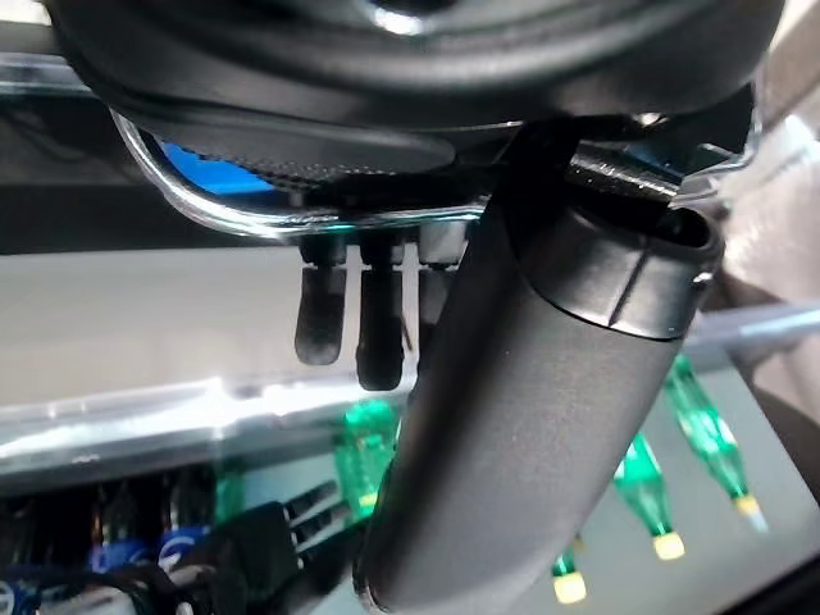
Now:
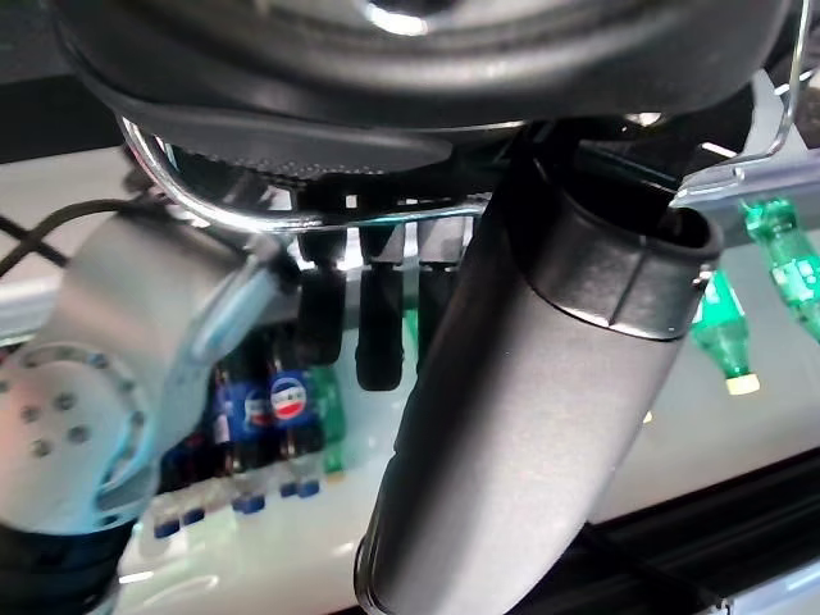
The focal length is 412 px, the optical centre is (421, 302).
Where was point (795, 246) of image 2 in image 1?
[694, 397]
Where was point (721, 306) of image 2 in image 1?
[640, 462]
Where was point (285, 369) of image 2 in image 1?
[180, 524]
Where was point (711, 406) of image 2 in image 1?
[641, 557]
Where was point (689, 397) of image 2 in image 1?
[619, 547]
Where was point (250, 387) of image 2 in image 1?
[135, 548]
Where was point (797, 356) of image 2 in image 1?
[711, 501]
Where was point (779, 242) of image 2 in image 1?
[680, 390]
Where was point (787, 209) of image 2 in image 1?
[684, 364]
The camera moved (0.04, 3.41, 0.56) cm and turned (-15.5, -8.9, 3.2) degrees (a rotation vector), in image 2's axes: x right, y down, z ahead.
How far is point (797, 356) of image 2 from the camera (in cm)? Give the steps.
Same point in image 1: (711, 501)
Lens distortion: small
Without the rotation = (711, 501) rotated by (15.5, 8.9, -3.2) degrees = (795, 375)
Parallax in y = 375 - 356 = 19 px
Pixels from centre = 375 - 302 = 73 px
Depth = (focal length · move down - pixels from centre · move ahead) / parallax = (412 · 3.41 - 73 · 0.56) / 19 = (1404.92 - 40.88) / 19 = 1364.04 / 19 = 71.8 cm
